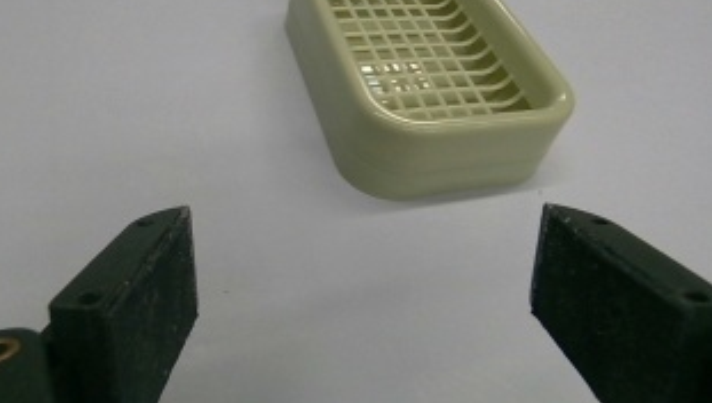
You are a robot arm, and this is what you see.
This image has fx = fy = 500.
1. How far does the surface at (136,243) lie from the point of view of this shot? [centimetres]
approximately 8.0 centimetres
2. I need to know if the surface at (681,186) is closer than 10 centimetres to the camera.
no
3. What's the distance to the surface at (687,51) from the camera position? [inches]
approximately 11.5 inches
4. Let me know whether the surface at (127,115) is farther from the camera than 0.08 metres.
yes
